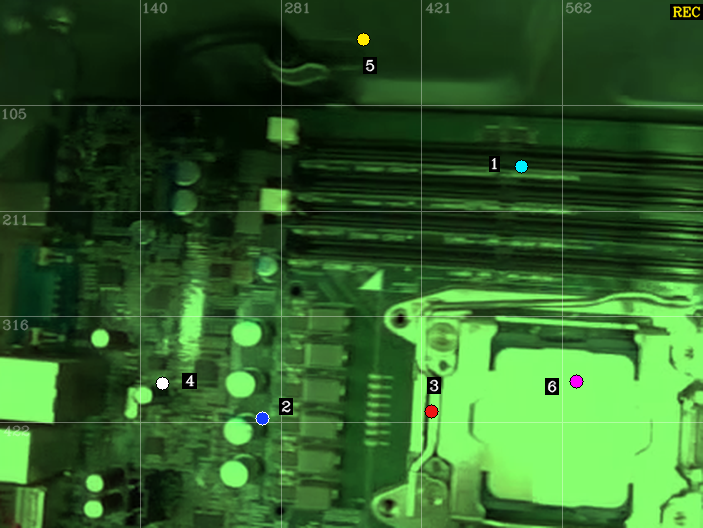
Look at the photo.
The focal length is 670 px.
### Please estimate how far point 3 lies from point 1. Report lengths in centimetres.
7.7

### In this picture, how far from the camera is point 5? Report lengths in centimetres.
17.2

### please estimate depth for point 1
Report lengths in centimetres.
19.8

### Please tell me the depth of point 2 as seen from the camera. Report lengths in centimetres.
19.8

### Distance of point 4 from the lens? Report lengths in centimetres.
20.3

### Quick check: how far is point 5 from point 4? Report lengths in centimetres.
11.6

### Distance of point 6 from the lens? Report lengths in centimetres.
18.2

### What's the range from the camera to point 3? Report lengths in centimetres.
18.9

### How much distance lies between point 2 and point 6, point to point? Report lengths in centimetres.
9.2

